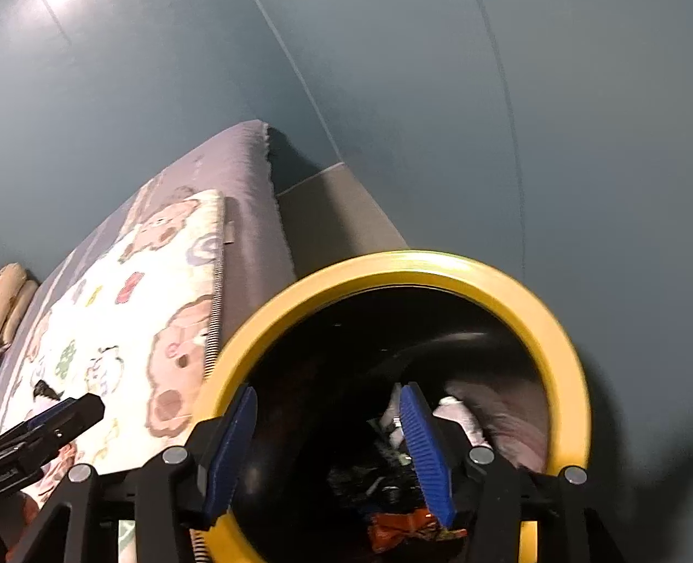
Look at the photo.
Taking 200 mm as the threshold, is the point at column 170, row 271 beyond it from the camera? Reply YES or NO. YES
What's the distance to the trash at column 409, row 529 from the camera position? The distance from the camera to the trash at column 409, row 529 comes out to 287 mm.
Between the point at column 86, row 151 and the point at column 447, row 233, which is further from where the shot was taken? Between the point at column 86, row 151 and the point at column 447, row 233, the one that lies farther from the camera is the point at column 86, row 151.
